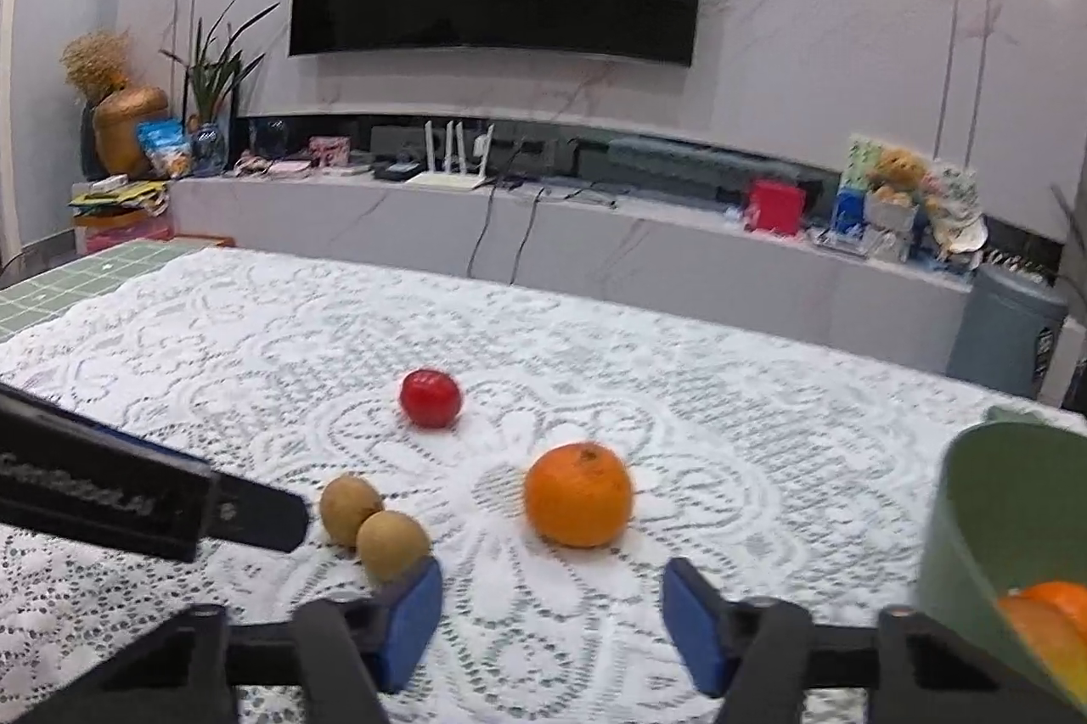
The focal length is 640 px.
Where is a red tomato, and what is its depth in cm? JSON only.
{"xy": [430, 398], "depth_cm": 31.6}
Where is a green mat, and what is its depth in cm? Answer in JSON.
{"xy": [55, 290], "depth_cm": 48.8}
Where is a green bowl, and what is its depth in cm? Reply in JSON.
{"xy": [981, 519], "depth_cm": 21.7}
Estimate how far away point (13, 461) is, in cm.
8.0
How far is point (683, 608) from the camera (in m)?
0.111
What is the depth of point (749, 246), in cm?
142.8
